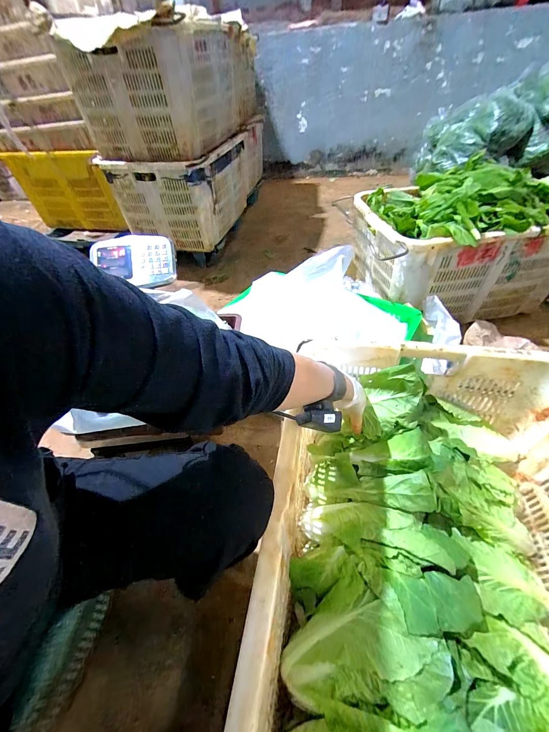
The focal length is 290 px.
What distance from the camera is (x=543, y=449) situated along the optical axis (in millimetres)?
520

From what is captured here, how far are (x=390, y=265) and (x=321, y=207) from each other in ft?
4.357

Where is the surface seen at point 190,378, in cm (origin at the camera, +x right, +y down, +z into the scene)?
(-6.9, 1.0, 24.2)

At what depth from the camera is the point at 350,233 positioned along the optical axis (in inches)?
69.95

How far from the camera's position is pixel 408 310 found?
951mm

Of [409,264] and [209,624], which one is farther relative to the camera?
[409,264]

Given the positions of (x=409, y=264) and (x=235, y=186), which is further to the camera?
(x=235, y=186)

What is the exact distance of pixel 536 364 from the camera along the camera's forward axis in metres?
0.498

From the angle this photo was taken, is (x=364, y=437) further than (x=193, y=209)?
No

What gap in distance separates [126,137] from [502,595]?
5.333 ft

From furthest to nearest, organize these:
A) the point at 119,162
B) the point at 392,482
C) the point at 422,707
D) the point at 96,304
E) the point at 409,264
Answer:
the point at 119,162 → the point at 409,264 → the point at 392,482 → the point at 422,707 → the point at 96,304

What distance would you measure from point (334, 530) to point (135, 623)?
1.423ft

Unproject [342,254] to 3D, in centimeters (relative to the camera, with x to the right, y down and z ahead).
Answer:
(19.9, -32.7, 86.4)

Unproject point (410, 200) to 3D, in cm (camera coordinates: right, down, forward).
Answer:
(51.9, -63.3, 112.3)

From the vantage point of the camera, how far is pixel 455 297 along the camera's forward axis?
98.9 centimetres

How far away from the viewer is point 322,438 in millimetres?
639

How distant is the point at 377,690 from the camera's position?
14.12 inches

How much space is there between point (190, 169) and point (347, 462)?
113.9 cm

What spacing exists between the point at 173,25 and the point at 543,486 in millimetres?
1478

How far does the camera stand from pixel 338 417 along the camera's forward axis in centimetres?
44.1

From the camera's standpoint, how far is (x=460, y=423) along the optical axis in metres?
0.593

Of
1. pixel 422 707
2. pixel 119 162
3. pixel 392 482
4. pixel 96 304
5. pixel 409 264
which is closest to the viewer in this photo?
pixel 96 304

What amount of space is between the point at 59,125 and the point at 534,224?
181.3 centimetres
